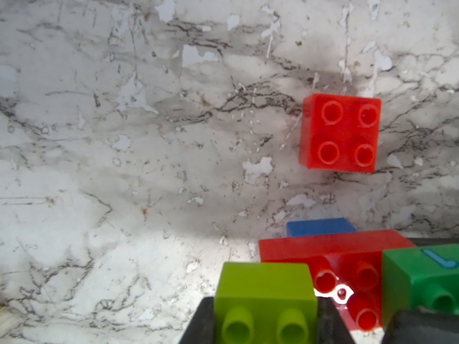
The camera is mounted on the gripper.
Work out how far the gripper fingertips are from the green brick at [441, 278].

Approximately 60 millimetres

